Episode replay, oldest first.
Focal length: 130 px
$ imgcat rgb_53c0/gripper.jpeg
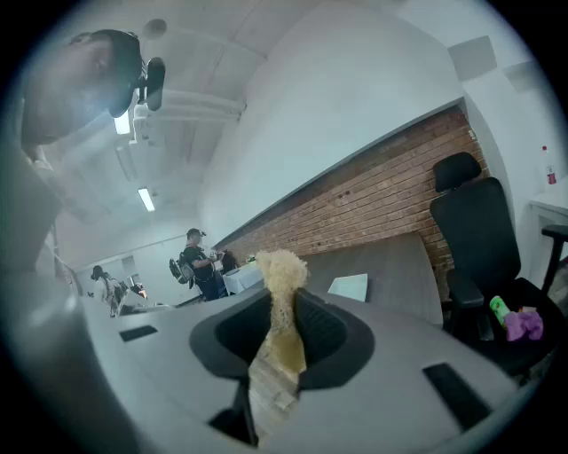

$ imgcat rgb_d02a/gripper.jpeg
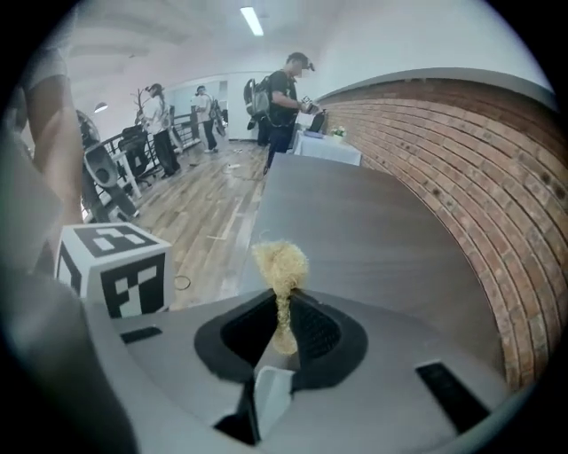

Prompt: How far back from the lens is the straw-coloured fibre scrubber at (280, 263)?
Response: Depth: 4.3 inches.

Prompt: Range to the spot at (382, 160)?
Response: 32.6 inches or so.

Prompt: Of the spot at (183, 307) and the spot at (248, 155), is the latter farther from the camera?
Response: yes

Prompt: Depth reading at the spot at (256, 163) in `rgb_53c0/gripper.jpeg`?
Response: Depth: 58.9 inches.

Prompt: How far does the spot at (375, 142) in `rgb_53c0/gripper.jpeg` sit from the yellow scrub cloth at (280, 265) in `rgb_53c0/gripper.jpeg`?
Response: Around 40.2 inches.

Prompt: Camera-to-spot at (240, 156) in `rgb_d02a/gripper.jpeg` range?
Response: It's roughly 105.3 inches from the lens.

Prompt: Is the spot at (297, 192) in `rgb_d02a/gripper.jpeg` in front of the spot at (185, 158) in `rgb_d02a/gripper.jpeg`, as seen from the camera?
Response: yes

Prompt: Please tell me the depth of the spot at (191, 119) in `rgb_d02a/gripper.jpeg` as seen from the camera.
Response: About 103.4 inches.

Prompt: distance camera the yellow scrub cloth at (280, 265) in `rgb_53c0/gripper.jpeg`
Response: Around 4.4 inches.

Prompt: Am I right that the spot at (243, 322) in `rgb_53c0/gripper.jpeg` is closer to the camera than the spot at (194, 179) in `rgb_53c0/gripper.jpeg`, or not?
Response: yes

